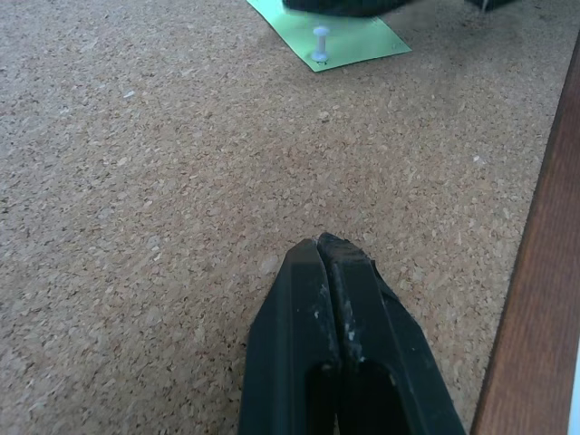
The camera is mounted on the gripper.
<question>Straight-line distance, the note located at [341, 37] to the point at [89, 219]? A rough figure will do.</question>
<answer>Around 14 centimetres.</answer>
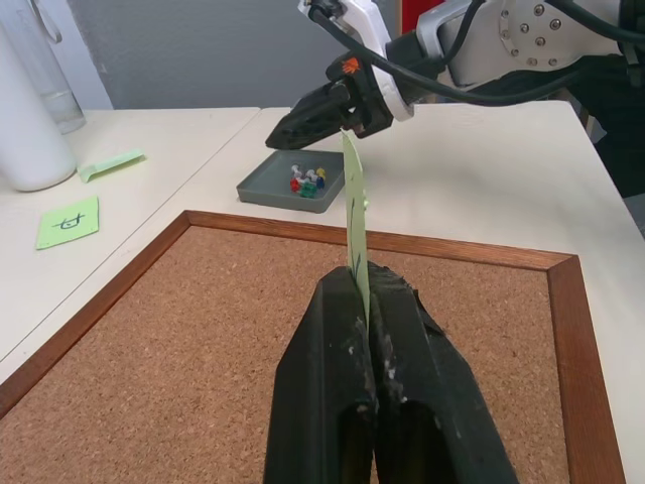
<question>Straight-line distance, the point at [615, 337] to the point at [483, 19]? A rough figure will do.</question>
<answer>Around 20 centimetres.</answer>
